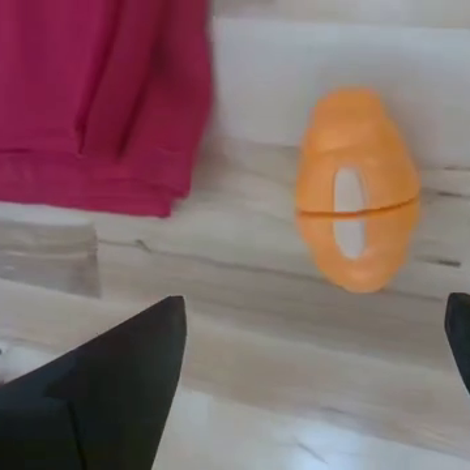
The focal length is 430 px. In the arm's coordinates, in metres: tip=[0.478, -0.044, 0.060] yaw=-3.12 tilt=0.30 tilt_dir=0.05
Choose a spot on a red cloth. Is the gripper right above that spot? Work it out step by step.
Red cloth: at (29, 90)
Where the gripper would land: (341, 251)
Error right in the picture ≈ -0.137 m
Error up in the picture ≈ 0.050 m
Picture right, in the arm's axes = (cos(yaw), sin(yaw)) = (cos(-3.12), sin(-3.12)) = (-1.000, -0.022)
Picture up, in the arm's axes = (-sin(yaw), cos(yaw)) = (0.022, -1.000)
Move = error right * picture right + error up * picture up = -0.137 * (-1.000, -0.022) + 0.050 * (0.022, -1.000) = (0.138, -0.047) m
Goal = tip + move = (0.478, -0.044) + (0.138, -0.047) = (0.616, -0.091) m
Length of the move = sqrt(0.138^2 + (-0.047)^2) = 0.146 m
Lined up (within 0.02 m)? 0.146 >= 0.02, so no
